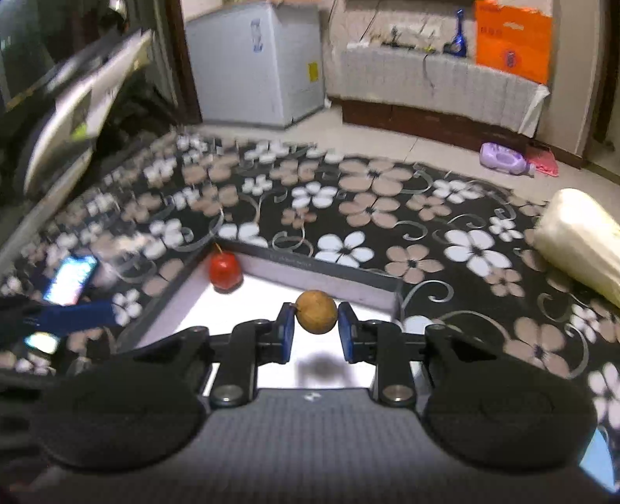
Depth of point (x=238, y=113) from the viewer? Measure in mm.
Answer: 1801mm
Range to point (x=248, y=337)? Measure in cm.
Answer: 8.5cm
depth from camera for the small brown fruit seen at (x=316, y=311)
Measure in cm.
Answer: 13.2cm
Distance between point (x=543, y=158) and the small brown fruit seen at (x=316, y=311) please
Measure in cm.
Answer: 188.6cm
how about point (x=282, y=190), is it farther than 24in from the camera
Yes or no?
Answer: no
